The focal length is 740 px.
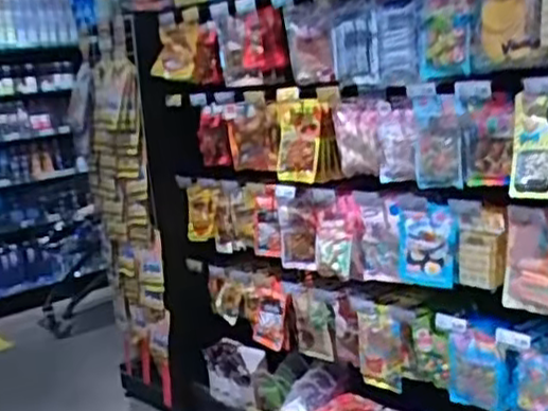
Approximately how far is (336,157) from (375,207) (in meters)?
0.214

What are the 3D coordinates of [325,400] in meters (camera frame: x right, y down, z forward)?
(0.185, 0.695, 2.616)

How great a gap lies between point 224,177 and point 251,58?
49.8 centimetres

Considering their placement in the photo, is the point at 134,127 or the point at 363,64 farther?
the point at 134,127

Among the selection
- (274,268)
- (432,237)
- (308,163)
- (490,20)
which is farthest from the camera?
(274,268)

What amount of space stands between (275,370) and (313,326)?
0.290 meters

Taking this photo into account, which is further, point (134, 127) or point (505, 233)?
point (134, 127)

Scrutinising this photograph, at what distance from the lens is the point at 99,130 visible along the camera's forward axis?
8.877 ft

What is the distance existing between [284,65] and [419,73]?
0.582 metres

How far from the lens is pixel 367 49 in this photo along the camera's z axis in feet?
7.071

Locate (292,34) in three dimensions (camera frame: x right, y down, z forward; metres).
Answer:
(0.058, -0.547, 2.353)

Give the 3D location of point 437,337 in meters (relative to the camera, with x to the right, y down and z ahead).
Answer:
(0.476, 0.385, 2.145)

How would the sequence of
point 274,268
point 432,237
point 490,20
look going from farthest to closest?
1. point 274,268
2. point 432,237
3. point 490,20

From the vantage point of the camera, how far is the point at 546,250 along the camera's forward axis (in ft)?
5.927

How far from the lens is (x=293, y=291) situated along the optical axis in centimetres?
258.7

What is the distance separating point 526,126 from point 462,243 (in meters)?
0.364

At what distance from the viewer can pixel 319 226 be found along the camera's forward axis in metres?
2.340

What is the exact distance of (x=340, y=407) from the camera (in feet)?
8.326

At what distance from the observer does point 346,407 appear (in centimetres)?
252.5

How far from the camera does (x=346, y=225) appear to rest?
229.6 centimetres

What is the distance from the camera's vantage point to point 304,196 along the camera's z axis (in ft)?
7.793

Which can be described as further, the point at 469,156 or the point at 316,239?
the point at 316,239

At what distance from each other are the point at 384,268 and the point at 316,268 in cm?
27.5
